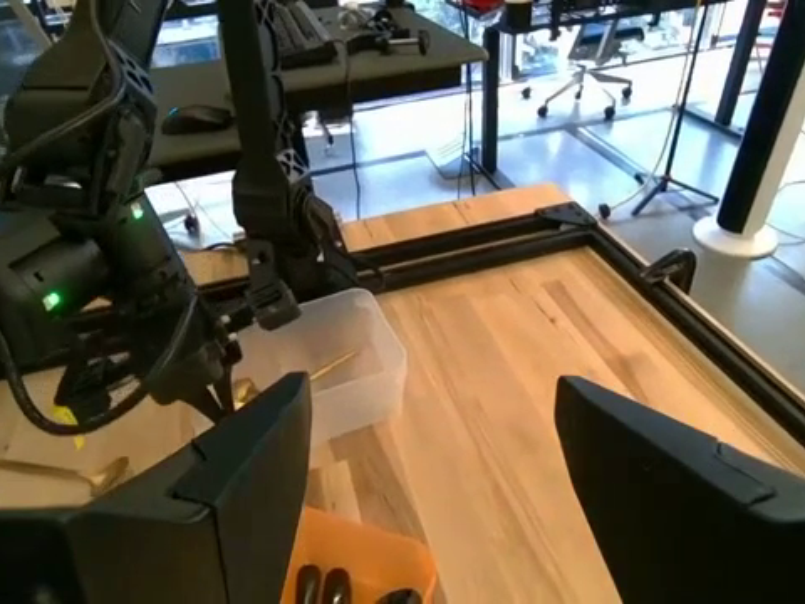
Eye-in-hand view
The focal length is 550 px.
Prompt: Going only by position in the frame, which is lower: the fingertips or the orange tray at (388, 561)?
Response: The orange tray at (388, 561)

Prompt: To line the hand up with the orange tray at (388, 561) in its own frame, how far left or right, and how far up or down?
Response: 0.016m left; 0.233m down

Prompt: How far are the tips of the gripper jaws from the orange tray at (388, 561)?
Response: Roughly 0.295m

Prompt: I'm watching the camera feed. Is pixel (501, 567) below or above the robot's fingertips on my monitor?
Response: Below

